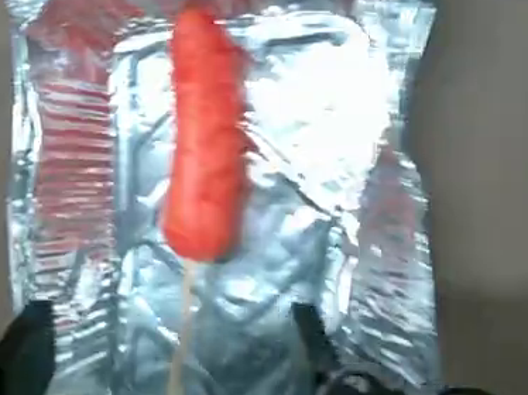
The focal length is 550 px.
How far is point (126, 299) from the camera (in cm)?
22.5
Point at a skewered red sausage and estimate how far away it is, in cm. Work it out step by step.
Pixel: (208, 138)
Edges: (200, 261), (212, 15)
Size in the image = sqrt((212 - 200)**2 + (261 - 15)**2) = 246 px
Physical size ~ 10.0 cm
Distance from the camera = focal length * physical size / size in the image = 550 * 10.0 / 246 = 22.4 cm
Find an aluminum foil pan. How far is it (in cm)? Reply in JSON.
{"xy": [76, 181], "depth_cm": 22.1}
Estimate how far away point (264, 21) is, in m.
0.22
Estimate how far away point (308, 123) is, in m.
0.21
